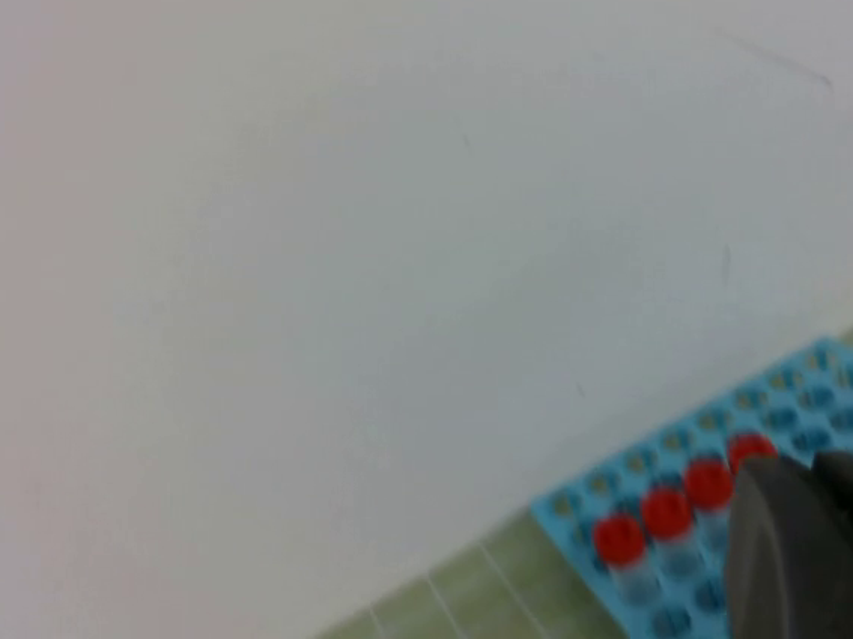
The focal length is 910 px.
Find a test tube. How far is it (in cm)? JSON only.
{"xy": [619, 534], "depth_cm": 58.5}
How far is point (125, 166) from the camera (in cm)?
51.6
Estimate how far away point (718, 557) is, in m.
0.614
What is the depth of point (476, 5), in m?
0.542
